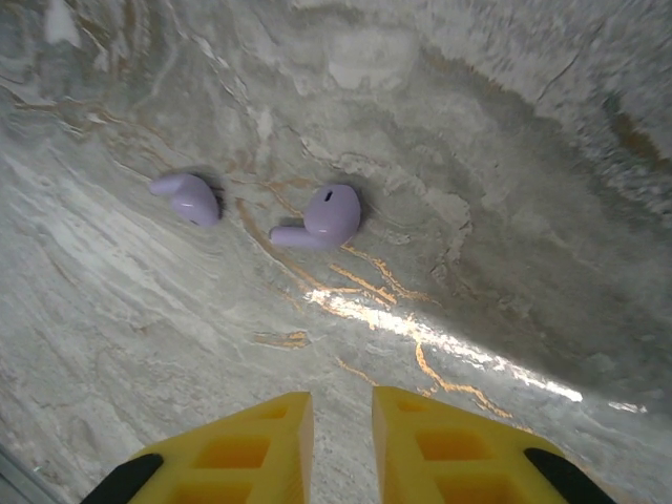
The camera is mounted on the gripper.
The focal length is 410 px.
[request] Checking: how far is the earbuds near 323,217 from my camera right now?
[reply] 0.109 meters
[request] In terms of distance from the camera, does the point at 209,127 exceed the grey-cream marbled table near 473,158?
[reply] yes
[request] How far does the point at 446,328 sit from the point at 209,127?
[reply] 0.098 meters
